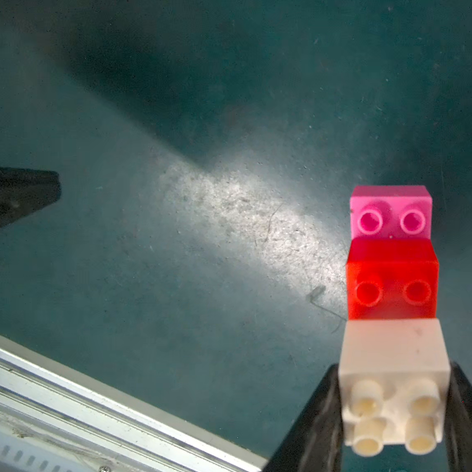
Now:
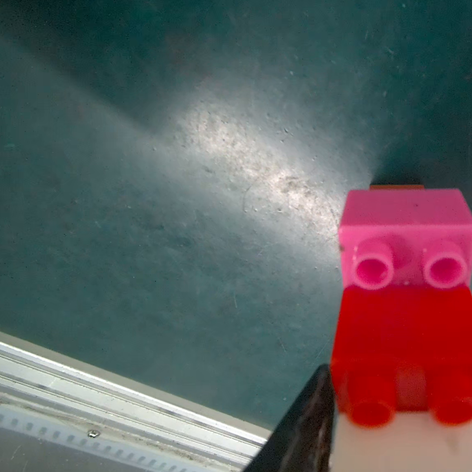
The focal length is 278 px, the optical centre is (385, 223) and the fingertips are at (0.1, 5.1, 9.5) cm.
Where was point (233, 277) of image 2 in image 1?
[255, 291]
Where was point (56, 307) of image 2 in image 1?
[99, 328]
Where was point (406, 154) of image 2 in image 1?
[394, 180]
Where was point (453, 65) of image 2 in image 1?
[424, 116]
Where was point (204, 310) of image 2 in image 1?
[227, 326]
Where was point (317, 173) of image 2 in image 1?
[327, 199]
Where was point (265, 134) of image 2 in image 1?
[289, 170]
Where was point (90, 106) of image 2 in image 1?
[164, 156]
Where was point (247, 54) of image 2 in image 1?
[280, 116]
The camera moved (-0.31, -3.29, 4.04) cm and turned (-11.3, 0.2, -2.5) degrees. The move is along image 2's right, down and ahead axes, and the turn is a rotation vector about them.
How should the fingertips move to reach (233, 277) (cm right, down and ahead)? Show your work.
In image 1: (255, 291)
Lens distortion: small
Without the rotation = (255, 291) rotated by (11.3, -0.2, 2.5) degrees = (256, 229)
Shift in y = 229 - 277 = -48 px
Pixels from centre = 229 - 223 = 6 px
Depth = (focal length * move down - pixels from centre * move ahead) / shift = (278 * (-3.29) - 6 * 4.04) / (-48) = (-914.62 - 24.24) / (-48) = -938.86 / (-48) = 19.6 cm
Right of the camera ~ -10.7 cm
Down from the camera ~ 3.5 cm
Offset = (right, down, depth) - fingertips = (-10.7, 3.5, 19.6) - (0.1, 5.1, 9.5) = (-10.8, -1.6, 10.1) cm
Between the fingers? no
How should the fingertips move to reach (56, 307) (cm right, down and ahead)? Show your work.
In image 1: (99, 328)
Lens distortion: small
Without the rotation = (99, 328) rotated by (11.3, -0.2, 2.5) degrees = (108, 257)
Shift in x = 108 - 56 = 52 px
Pixels from centre = 108 - 385 = -277 px
Depth = (focal length * move right - pixels from centre * move ahead) / shift = (278 * (-0.31) - (-277) * 4.04) / 52 = (-86.18 - (-1119.08)) / 52 = 1032.9 / 52 = 19.9 cm
Right of the camera ~ -23.6 cm
Down from the camera ~ 5.5 cm
Offset = (right, down, depth) - fingertips = (-23.6, 5.5, 19.9) - (0.1, 5.1, 9.5) = (-23.7, 0.4, 10.4) cm
Between the fingers? no
